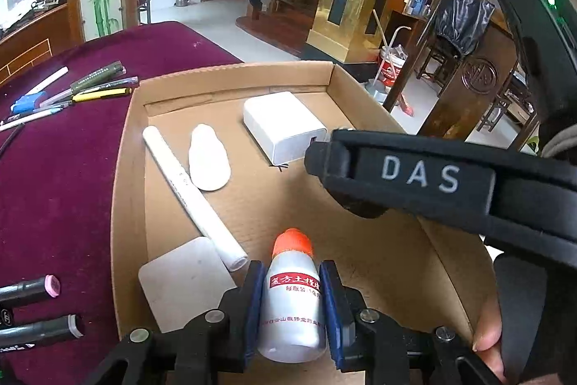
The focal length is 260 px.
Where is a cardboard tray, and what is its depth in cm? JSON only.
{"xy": [426, 273], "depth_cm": 15.6}
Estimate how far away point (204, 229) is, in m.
0.141
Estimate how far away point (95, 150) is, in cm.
18.4
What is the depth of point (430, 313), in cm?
13.9
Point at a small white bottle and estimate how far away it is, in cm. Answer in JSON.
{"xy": [293, 333], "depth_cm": 8.2}
